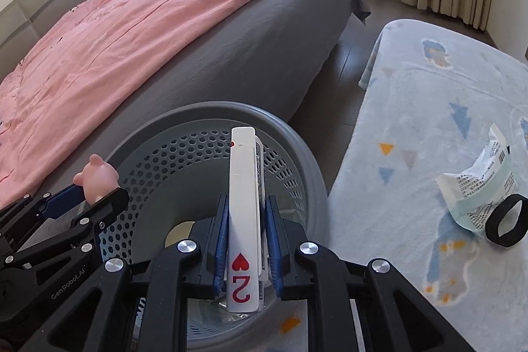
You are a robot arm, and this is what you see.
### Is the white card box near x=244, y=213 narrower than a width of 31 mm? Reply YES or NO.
YES.

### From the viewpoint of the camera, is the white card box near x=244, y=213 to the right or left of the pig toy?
right

